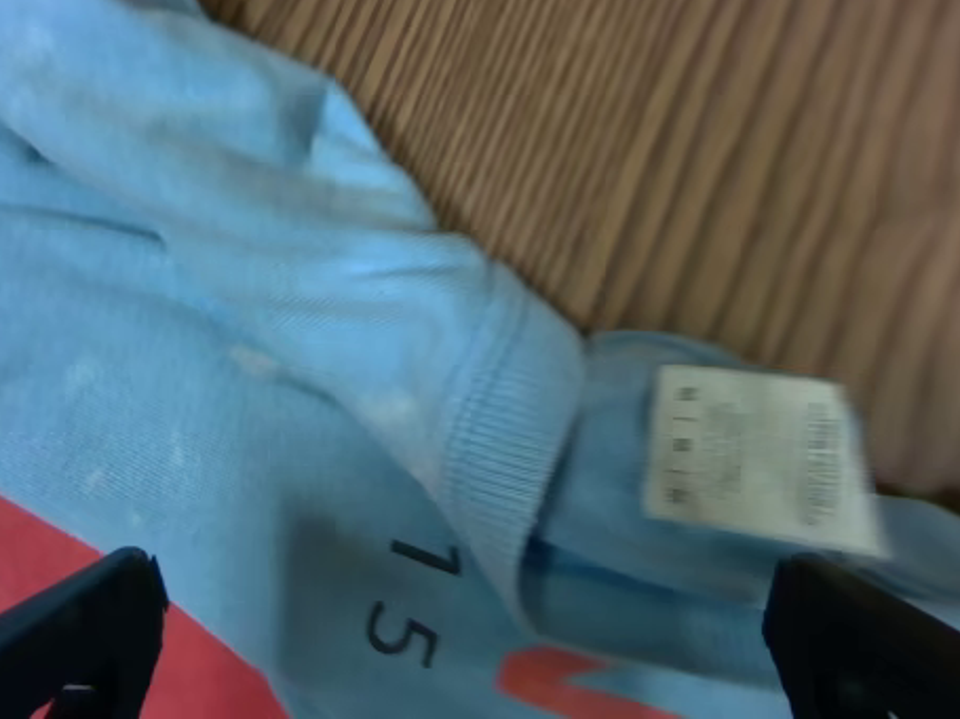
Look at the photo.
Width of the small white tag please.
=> approximately 3.3 cm
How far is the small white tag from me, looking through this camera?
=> approximately 11.2 cm
